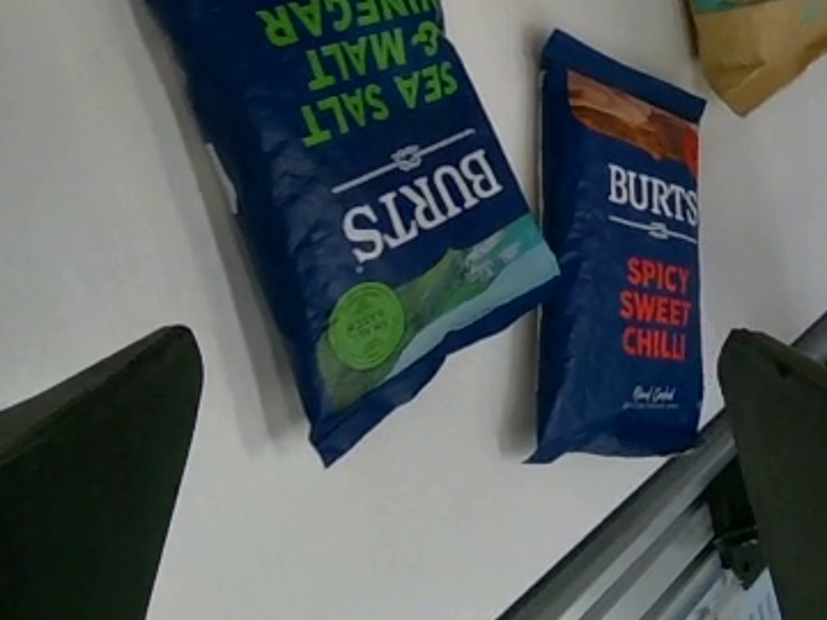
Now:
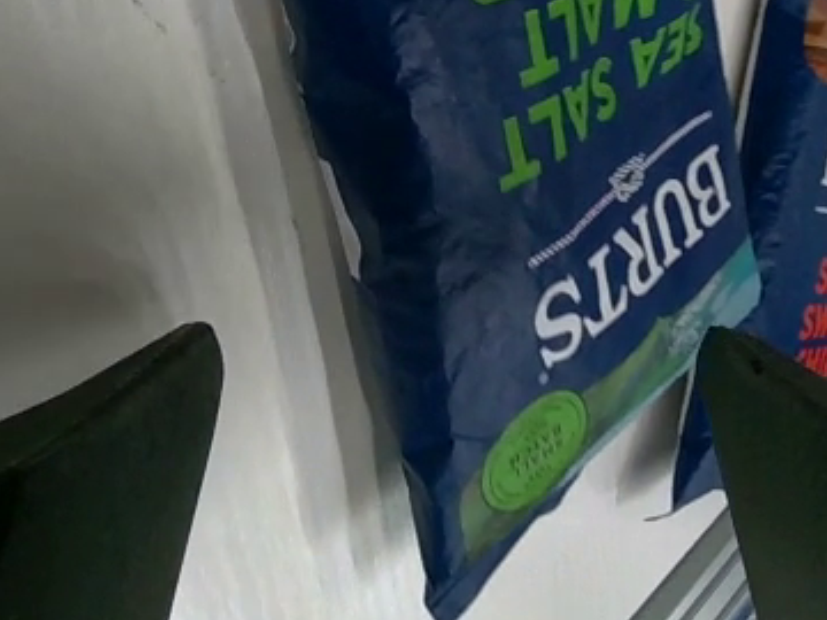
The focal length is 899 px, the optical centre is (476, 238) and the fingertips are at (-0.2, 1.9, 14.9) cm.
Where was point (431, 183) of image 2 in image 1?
[260, 138]
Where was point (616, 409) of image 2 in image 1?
[429, 310]
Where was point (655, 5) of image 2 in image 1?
[406, 57]
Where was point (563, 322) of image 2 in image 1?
[366, 233]
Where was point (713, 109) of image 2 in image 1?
[475, 128]
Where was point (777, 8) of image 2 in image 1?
[548, 86]
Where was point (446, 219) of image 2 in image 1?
[273, 159]
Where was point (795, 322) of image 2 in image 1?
[616, 302]
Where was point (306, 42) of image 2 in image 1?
[191, 76]
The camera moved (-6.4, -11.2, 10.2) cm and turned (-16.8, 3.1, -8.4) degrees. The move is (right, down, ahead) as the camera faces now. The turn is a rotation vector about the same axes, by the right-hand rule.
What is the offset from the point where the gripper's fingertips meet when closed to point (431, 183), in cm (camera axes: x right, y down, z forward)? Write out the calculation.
Same point in image 1: (260, 138)
Lens distortion: small
Corrected for the turn = (260, 138) rotated by (16.8, -3.1, 8.4) degrees = (226, -188)
Parallax in y = -188 − 183 = -371 px
Pixels from centre = -188 − 238 = -426 px
Depth = (focal length × move down − pixels from centre × move ahead) ÷ parallax = (899 × (-11.2) − (-426) × 10.2) ÷ (-371) = (-10068.8 − (-4345.2)) ÷ (-371) = -5723.6 ÷ (-371) = 15.4 cm
Right of the camera = (x − centre x) × depth ÷ focal length = (431 − 476) × 15.4 ÷ 899 = -0.8 cm
Down from the camera = (y − centre y) × depth ÷ focal length = (183 − 238) × 15.4 ÷ 899 = -0.9 cm
From the fingertips = (right, down, depth) − fingertips = (-0.8, -0.9, 15.4) − (-0.2, 1.9, 14.9) = (-0.6, -2.8, 0.5) cm
Between the fingers? no
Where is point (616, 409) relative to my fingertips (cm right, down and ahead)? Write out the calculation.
Same point in image 1: (429, 310)
Lens distortion: small
Corrected for the turn = (429, 310) rotated by (16.8, -3.1, 8.4) degrees = (388, 32)
Parallax in y = 32 − 409 = -377 px
Pixels from centre = 32 − 238 = -206 px
Depth = (focal length × move down − pixels from centre × move ahead) ÷ parallax = (899 × (-11.2) − (-206) × 10.2) ÷ (-377) = (-10068.8 − (-2101.2)) ÷ (-377) = -7967.6 ÷ (-377) = 21.1 cm
Right of the camera = (x − centre x) × depth ÷ focal length = (616 − 476) × 21.1 ÷ 899 = 3.3 cm
Down from the camera = (y − centre y) × depth ÷ focal length = (409 − 238) × 21.1 ÷ 899 = 4.0 cm
From the fingertips = (right, down, depth) − fingertips = (3.3, 4.0, 21.1) − (-0.2, 1.9, 14.9) = (3.5, 2.1, 6.2) cm
Between the fingers? no
